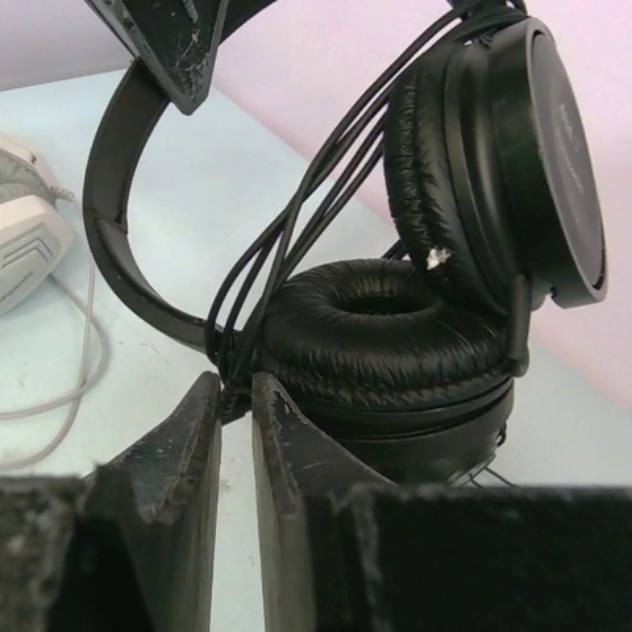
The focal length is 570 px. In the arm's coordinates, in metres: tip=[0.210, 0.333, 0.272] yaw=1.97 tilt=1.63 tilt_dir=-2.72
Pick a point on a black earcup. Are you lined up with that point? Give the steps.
Black earcup: at (370, 348)
Going straight down, the gripper lands: below the image
Error right in the image ≈ 0.027 m
Error up in the image ≈ -0.001 m
Image right, in the arm's axes = (cos(yaw), sin(yaw)) = (cos(1.97), sin(1.97)) = (-0.389, 0.921)
Image up, in the arm's axes = (-sin(yaw), cos(yaw)) = (-0.921, -0.389)
Move = error right × image right + error up × image up = 0.027 × (-0.389, 0.921) + (-0.001) × (-0.921, -0.389) = (-0.010, 0.025) m
Target = tip + move = (0.210, 0.333) + (-0.010, 0.025) = (0.200, 0.358) m
Length of the move = √((-0.010)² + 0.025²) = 0.027 m
Lined up (within 0.02 m)? 0.027 ≥ 0.02, so no
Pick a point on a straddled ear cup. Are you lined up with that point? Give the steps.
Straddled ear cup: at (1, 194)
Going straight down, the gripper lands: below the image
Error right in the image ≈ -0.129 m
Error up in the image ≈ 0.252 m
Image right, in the arm's axes = (cos(yaw), sin(yaw)) = (cos(1.97), sin(1.97)) = (-0.389, 0.921)
Image up, in the arm's axes = (-sin(yaw), cos(yaw)) = (-0.921, -0.389)
Move = error right × image right + error up × image up = -0.129 × (-0.389, 0.921) + 0.252 × (-0.921, -0.389) = (-0.182, -0.217) m
Target = tip + move = (0.210, 0.333) + (-0.182, -0.217) = (0.028, 0.116) m
Length of the move = √((-0.182)² + (-0.217)²) = 0.283 m
Lined up (within 0.02 m)? 0.283 ≥ 0.02, so no
